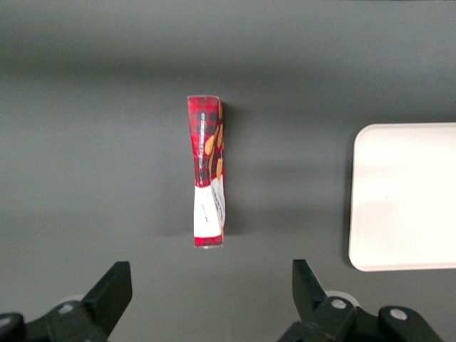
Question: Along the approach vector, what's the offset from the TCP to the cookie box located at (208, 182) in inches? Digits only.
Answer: 8.5

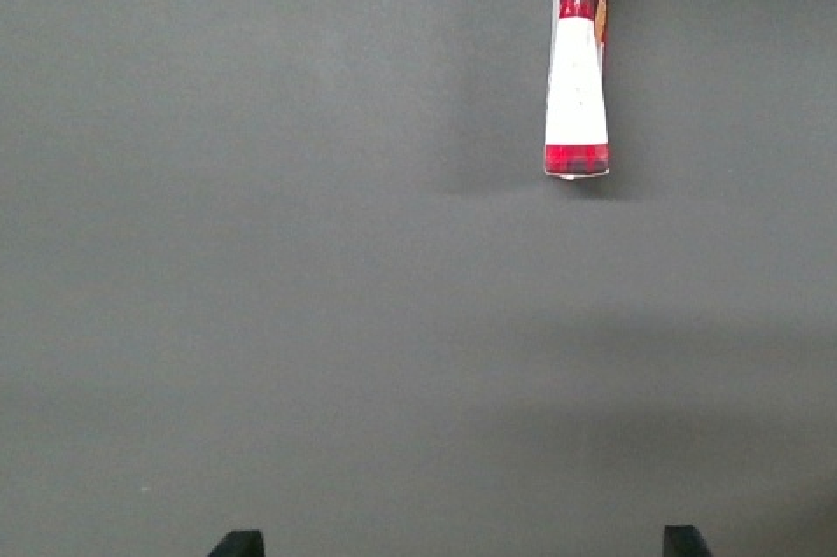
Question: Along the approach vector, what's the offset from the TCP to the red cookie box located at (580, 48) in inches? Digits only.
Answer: 10.6

